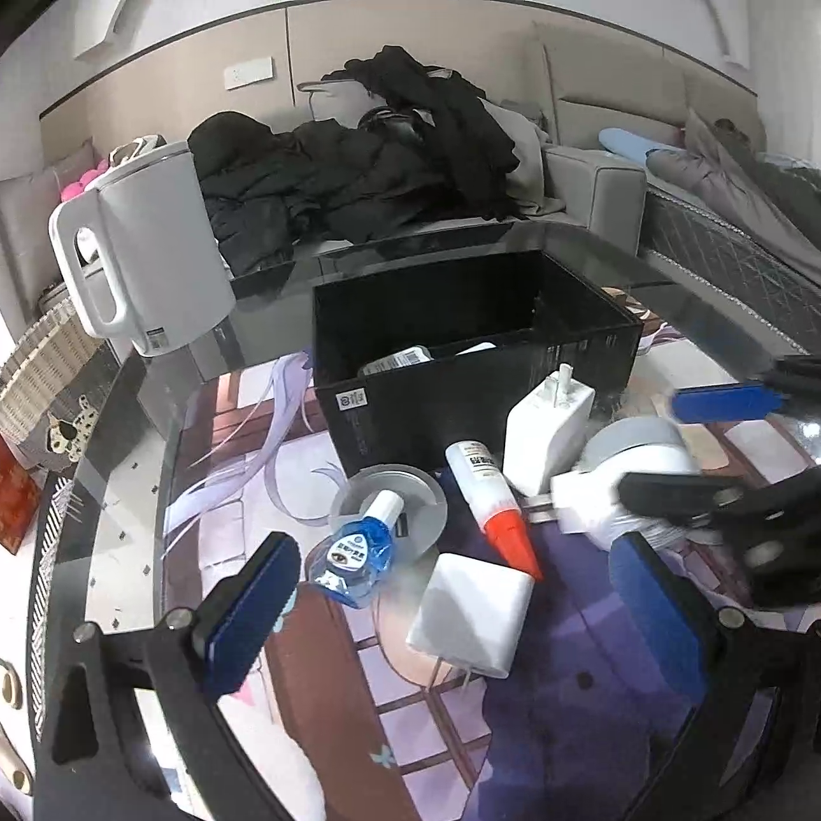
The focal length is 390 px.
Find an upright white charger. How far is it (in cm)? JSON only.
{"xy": [548, 434], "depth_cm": 16.6}
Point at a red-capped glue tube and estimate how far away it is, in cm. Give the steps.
Pixel: (493, 510)
Edge pixels: (476, 521), (516, 501)
Apparent span = √((516 - 476)² + (521 - 501)²) = 45 px
Real span ≈ 2.1 cm
Depth = focal length × real span / apparent span = 390 × 2.1 / 45 = 18.2 cm
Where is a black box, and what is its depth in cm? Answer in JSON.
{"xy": [478, 408], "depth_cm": 20.0}
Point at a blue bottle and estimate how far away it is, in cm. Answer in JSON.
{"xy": [350, 555], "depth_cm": 14.5}
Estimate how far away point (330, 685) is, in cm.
13.6
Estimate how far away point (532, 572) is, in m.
0.16
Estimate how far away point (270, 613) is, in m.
0.08
